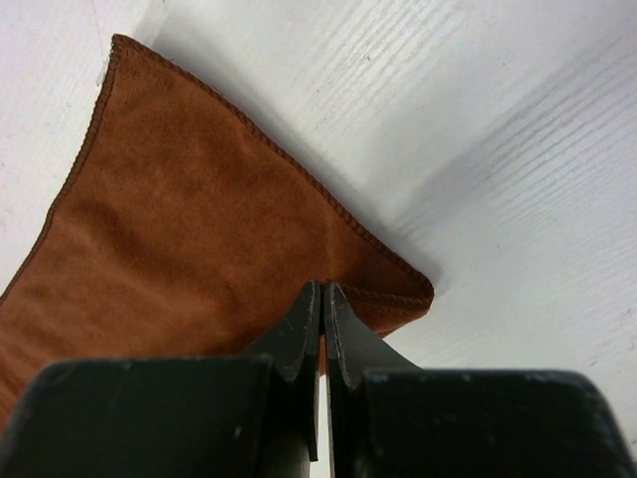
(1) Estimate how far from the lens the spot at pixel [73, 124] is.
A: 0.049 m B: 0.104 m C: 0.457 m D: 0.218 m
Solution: D
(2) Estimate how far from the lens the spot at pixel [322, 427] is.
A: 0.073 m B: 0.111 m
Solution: B
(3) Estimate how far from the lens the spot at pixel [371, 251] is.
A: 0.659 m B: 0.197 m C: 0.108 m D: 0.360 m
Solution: B
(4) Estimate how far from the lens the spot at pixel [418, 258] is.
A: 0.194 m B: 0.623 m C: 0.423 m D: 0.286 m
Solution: A
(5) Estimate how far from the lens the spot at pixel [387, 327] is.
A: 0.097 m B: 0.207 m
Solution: B
